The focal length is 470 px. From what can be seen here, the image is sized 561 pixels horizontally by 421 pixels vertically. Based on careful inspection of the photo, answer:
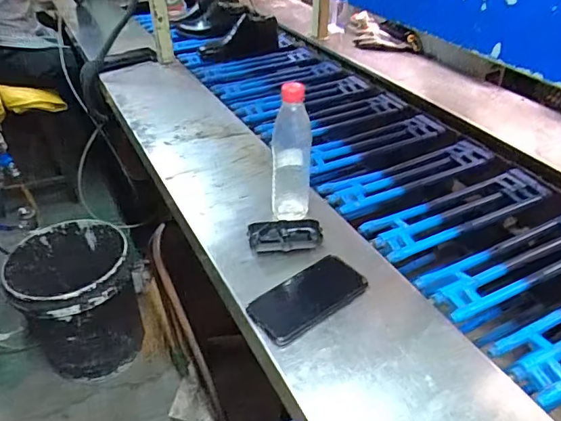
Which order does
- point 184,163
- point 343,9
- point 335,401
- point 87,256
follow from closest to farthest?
point 335,401 → point 184,163 → point 87,256 → point 343,9

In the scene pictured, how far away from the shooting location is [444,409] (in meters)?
0.516

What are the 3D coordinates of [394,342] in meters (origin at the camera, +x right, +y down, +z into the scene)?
(0.144, 0.167, 0.592)

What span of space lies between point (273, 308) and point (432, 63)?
1167 mm

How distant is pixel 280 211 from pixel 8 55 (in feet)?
4.897

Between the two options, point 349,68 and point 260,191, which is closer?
point 260,191

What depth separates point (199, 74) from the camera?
140.9 cm

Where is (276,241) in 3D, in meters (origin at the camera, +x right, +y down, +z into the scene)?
(-0.006, 0.048, 0.711)

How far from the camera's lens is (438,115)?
1198 millimetres

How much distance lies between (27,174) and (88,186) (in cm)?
27.6

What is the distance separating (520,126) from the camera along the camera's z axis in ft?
3.687

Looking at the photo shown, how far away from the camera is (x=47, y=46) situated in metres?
1.792

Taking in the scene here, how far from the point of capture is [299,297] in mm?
637

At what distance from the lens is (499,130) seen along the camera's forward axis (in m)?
1.117

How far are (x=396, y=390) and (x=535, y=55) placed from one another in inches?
14.76

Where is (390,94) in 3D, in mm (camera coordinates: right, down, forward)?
(307, -325, 1310)

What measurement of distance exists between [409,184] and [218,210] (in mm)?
403

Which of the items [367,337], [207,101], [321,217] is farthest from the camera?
[207,101]

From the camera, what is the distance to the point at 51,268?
1396 mm

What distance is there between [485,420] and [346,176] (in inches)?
22.11

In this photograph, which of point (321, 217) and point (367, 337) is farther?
point (321, 217)

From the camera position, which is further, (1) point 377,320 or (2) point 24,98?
(2) point 24,98

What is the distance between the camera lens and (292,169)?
76.8cm
